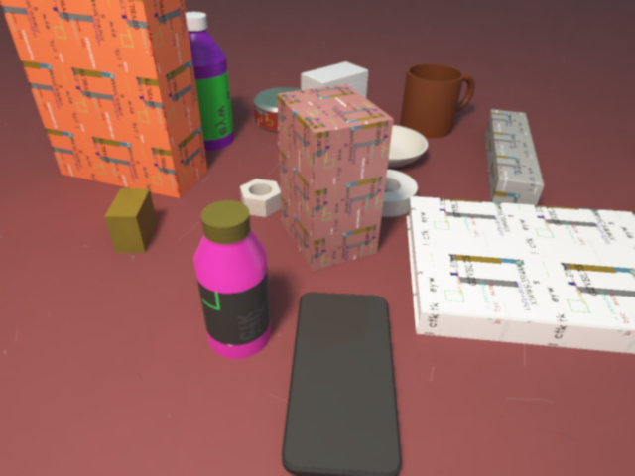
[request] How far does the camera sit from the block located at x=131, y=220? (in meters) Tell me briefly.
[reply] Looks like 0.418 metres.
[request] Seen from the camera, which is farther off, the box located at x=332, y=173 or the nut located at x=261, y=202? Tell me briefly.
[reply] It's the nut.
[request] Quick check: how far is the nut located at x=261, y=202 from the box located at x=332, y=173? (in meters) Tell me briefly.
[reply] Roughly 0.131 metres.
